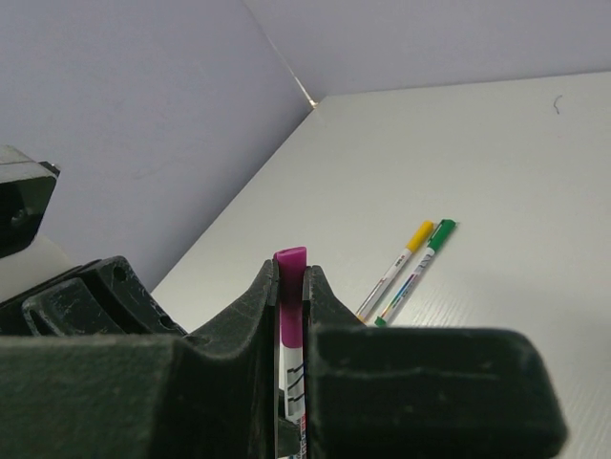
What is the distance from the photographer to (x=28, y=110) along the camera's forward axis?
56.0 centimetres

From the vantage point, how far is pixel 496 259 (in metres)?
0.36

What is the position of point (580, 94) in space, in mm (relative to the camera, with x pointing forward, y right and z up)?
(435, 314, 155)

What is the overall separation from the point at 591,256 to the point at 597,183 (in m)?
0.09

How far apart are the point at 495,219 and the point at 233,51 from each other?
0.60 m

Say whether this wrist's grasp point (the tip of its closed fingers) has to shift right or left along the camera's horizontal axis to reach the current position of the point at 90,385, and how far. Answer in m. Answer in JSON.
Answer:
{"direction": "left", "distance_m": 0.016}

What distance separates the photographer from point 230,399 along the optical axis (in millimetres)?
53

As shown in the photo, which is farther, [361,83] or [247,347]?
[361,83]

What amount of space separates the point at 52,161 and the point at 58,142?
0.03 m

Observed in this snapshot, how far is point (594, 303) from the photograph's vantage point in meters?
0.29

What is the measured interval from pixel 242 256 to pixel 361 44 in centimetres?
40.9

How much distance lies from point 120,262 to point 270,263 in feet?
0.29

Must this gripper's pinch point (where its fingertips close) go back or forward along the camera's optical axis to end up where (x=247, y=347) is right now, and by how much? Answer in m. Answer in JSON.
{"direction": "back", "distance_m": 0.083}

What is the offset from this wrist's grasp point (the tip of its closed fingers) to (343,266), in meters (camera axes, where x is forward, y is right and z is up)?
(0.313, 0.040, -0.032)

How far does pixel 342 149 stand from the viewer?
64.1 cm

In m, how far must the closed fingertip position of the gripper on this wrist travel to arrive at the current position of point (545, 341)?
0.24

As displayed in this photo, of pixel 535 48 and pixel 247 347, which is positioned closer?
pixel 247 347

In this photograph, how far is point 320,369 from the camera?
0.106ft

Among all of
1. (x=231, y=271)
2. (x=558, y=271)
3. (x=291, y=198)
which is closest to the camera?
(x=558, y=271)

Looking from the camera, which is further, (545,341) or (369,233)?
(369,233)

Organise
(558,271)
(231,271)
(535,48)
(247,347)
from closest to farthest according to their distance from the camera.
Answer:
1. (247,347)
2. (558,271)
3. (535,48)
4. (231,271)

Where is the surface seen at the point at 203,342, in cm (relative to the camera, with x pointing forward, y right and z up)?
(7.1, -2.1, -2.2)

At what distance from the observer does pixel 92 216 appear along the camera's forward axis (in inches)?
25.28

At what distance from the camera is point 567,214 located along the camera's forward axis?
349 millimetres

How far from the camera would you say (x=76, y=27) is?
0.58 meters

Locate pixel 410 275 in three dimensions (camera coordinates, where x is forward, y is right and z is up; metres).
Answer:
(0.388, 0.100, -0.051)

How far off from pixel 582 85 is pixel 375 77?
1.094 feet
